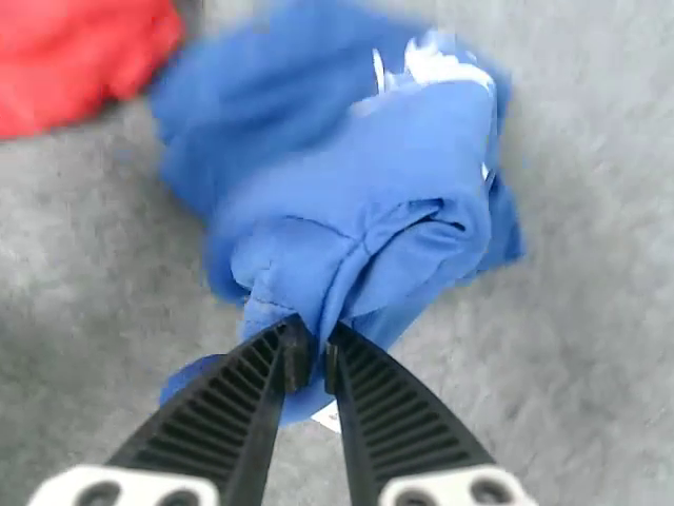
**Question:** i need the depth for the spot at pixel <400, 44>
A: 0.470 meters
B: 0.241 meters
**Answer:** B

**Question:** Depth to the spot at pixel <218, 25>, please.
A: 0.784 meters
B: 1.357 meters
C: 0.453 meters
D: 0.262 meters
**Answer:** D

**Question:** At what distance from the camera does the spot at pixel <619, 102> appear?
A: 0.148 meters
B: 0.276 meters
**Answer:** B

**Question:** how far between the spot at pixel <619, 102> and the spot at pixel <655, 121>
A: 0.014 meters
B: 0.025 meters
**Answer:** B

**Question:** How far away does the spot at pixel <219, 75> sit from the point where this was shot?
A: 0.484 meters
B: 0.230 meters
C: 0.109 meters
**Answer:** B

